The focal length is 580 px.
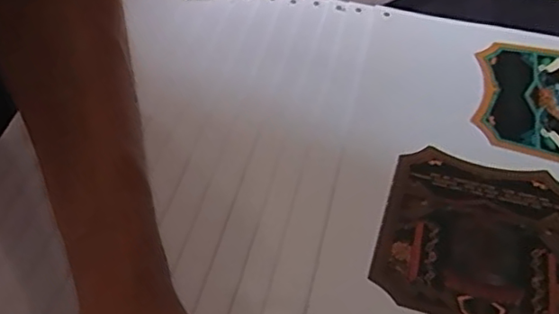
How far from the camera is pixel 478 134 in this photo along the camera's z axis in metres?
0.434

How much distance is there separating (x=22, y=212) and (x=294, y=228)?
179mm

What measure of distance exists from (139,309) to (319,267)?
15.2 cm

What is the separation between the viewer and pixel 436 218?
1.254 ft

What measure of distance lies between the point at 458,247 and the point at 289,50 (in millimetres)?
209

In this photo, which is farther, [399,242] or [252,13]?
[252,13]

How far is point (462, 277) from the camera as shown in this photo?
1.172 ft

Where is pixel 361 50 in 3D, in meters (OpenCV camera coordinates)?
(0.065, -0.087, 0.491)

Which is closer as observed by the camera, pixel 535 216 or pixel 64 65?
pixel 64 65

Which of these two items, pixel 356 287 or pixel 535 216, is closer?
pixel 356 287

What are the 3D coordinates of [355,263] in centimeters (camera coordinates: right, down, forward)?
(4.4, 6.4, 35.3)

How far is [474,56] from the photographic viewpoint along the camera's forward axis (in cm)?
48.7

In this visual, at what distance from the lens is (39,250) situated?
352 mm

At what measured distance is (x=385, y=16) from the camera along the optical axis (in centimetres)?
51.8

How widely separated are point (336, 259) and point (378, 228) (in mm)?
37

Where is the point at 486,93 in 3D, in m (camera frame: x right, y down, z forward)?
(0.153, -0.047, 0.462)

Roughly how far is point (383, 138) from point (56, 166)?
0.801 ft

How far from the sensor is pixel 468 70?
0.480 m

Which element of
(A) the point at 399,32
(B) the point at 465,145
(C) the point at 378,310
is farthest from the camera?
(A) the point at 399,32

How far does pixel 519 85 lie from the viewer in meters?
0.472

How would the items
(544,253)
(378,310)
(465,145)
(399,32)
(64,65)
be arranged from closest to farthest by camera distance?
(64,65)
(378,310)
(544,253)
(465,145)
(399,32)

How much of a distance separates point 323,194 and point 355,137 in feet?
0.195

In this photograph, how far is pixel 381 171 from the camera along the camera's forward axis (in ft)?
1.319
